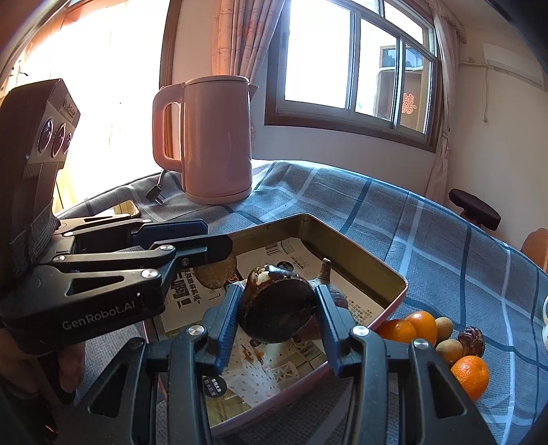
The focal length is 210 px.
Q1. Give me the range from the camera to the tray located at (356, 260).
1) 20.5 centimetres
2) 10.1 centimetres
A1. 1

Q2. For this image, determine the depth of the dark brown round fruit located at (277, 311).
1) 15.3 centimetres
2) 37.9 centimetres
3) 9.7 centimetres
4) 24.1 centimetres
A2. 3

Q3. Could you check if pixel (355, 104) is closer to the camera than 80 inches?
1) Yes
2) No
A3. 1

